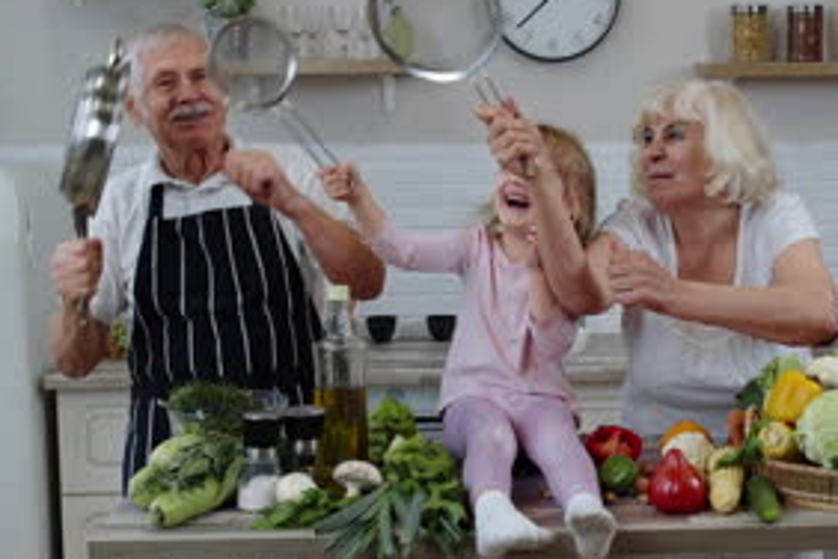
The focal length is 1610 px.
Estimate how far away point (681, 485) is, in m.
2.240
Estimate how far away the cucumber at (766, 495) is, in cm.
223.6
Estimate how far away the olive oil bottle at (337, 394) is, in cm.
234.4
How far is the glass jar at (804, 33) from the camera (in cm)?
495.3
